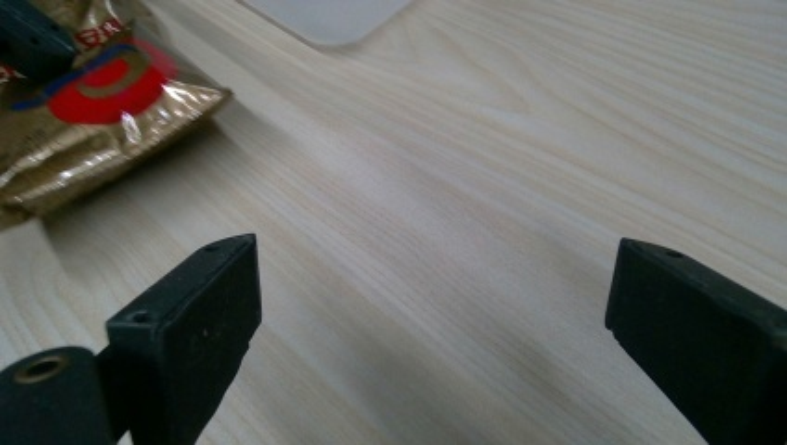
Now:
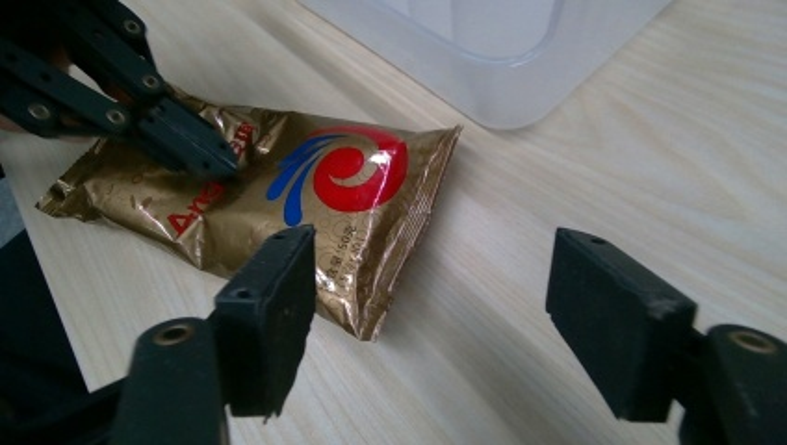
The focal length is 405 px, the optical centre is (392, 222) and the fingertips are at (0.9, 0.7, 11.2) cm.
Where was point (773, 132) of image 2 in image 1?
[551, 50]
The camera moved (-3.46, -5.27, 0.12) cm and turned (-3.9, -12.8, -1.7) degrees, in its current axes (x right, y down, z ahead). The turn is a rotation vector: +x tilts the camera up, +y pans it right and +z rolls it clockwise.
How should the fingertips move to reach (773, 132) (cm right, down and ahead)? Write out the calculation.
In image 1: (551, 50)
Lens distortion: small
Without the rotation = (551, 50) rotated by (3.9, 12.8, 1.7) degrees = (683, -2)
Shift in y = -2 - 132 = -134 px
Pixels from centre = -2 - 222 = -224 px
Depth = (focal length * move down - pixels from centre * move ahead) / shift = (405 * (-5.27) - (-224) * 0.12) / (-134) = (-2134.35 - (-26.88)) / (-134) = -2107.47 / (-134) = 15.7 cm
Right of the camera = (x - centre x) * depth / focal length = (773 - 392) * 15.7 / 405 = 14.8 cm
Down from the camera = (y - centre y) * depth / focal length = (132 - 222) * 15.7 / 405 = -3.5 cm
Offset = (right, down, depth) - fingertips = (14.8, -3.5, 15.7) - (0.9, 0.7, 11.2) = (13.9, -4.2, 4.5) cm
Between the fingers? no
